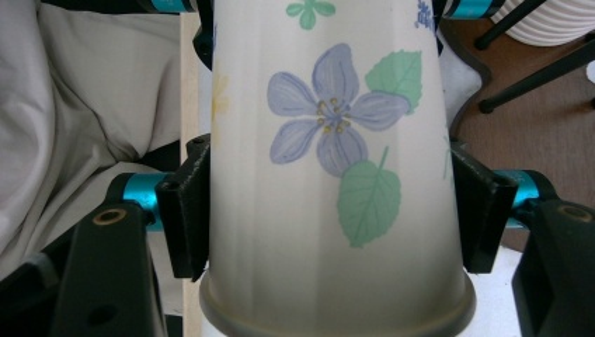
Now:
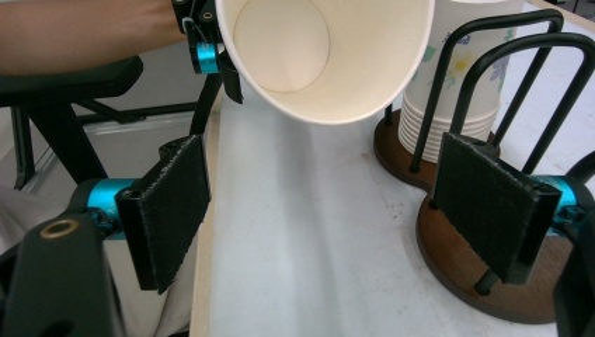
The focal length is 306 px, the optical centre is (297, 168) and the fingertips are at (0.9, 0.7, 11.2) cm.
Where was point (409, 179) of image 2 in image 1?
[468, 56]
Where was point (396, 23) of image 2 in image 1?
out of view
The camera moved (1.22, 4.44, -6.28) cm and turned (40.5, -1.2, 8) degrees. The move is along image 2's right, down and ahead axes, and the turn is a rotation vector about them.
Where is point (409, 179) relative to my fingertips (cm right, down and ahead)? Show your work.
Same point in image 1: (468, 56)
Lens distortion: small
Corrected for the turn = (468, 56) rotated by (-40.5, 1.2, -8) degrees = (471, 257)
Shift in y = 257 - 179 = 78 px
Pixels from centre = 257 - 168 = 89 px
Depth = (focal length * move down - pixels from centre * move ahead) / shift = (306 * 4.44 - 89 * (-6.28)) / 78 = (1358.64 - (-558.92)) / 78 = 1917.56 / 78 = 24.6 cm
Right of the camera = (x - centre x) * depth / focal length = (409 - 297) * 24.6 / 306 = 9.0 cm
Down from the camera = (y - centre y) * depth / focal length = (179 - 168) * 24.6 / 306 = 0.9 cm
From the fingertips = (right, down, depth) - fingertips = (9.0, 0.9, 24.6) - (0.9, 0.7, 11.2) = (8.1, 0.2, 13.4) cm
Between the fingers? no
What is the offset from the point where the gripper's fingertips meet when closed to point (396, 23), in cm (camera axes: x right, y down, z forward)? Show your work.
Same point in image 1: out of view, so can't triangulate
Estimated depth: about 11.6 cm
Right of the camera = (x - centre x) * depth / focal length = (396 - 297) * 11.6 / 306 = 3.8 cm
Down from the camera = (y - centre y) * depth / focal length = (23 - 168) * 11.6 / 306 = -5.5 cm
From the fingertips = (right, down, depth) - fingertips = (3.8, -5.5, 11.6) - (0.9, 0.7, 11.2) = (2.9, -6.2, 0.4) cm
Between the fingers? no
